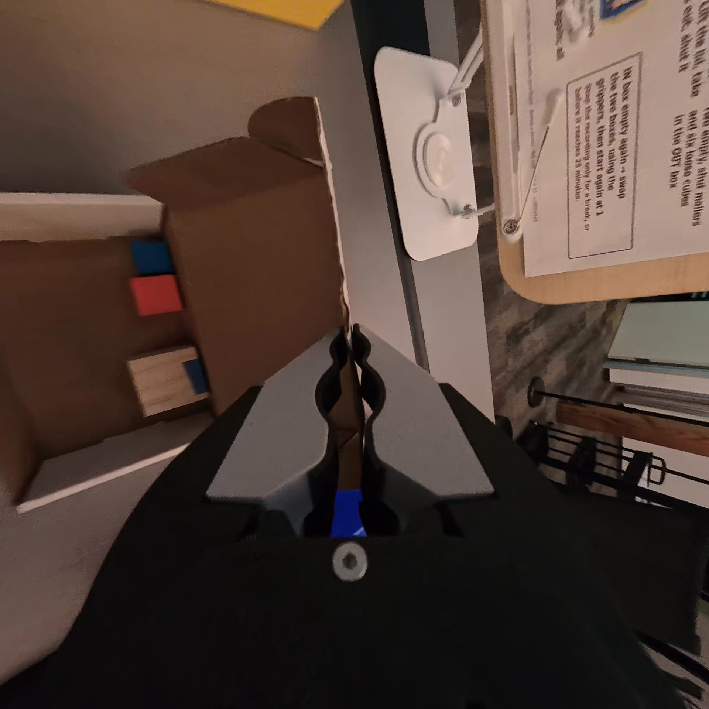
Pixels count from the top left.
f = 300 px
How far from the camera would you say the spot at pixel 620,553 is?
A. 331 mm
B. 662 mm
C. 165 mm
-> B. 662 mm
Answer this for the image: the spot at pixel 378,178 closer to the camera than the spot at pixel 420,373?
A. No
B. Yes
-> A. No
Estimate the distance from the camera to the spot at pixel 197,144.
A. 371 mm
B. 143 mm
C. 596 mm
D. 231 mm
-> D. 231 mm
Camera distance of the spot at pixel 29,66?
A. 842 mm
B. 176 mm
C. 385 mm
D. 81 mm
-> B. 176 mm
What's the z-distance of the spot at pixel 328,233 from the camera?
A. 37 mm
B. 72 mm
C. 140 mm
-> C. 140 mm
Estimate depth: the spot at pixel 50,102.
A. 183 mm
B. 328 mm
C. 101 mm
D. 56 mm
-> A. 183 mm
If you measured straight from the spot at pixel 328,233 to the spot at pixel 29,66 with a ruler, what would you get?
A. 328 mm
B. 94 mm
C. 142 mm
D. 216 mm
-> D. 216 mm
